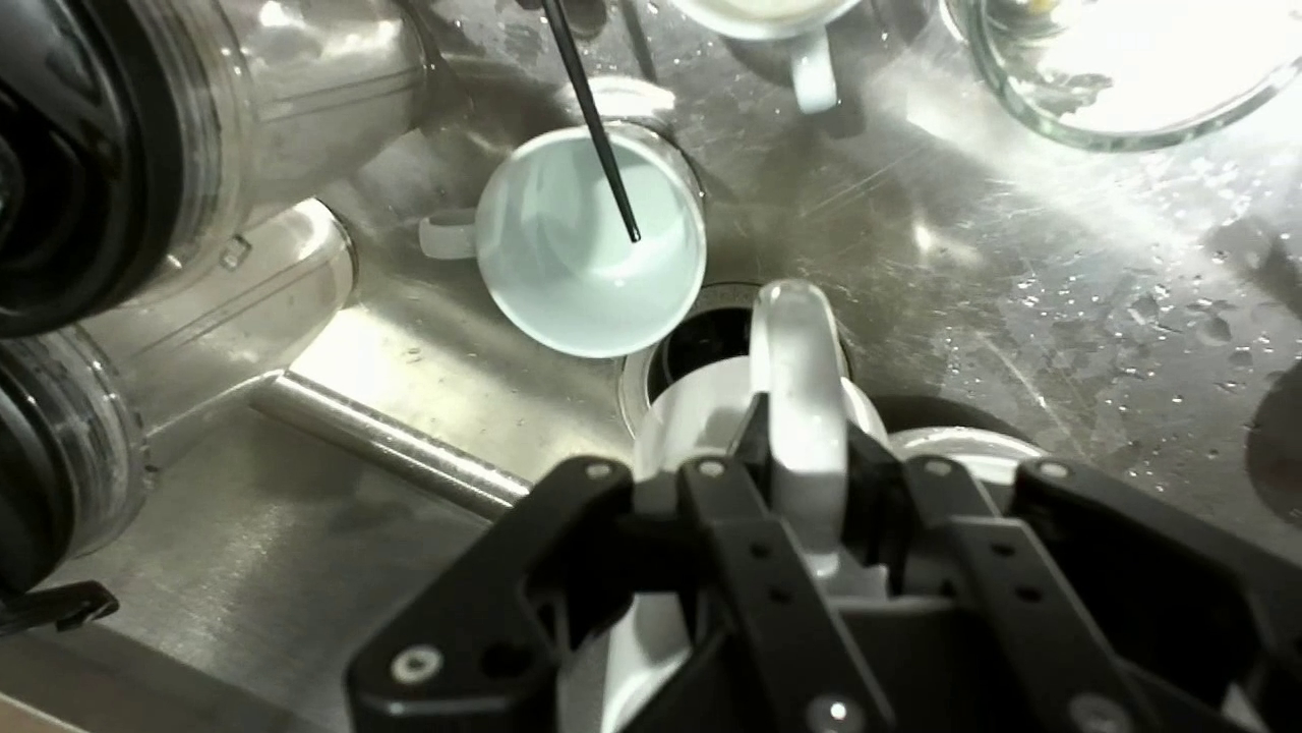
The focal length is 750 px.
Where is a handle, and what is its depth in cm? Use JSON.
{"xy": [804, 397], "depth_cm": 14.6}
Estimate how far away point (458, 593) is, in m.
0.093
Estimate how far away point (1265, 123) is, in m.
0.286
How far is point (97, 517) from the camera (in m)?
0.212
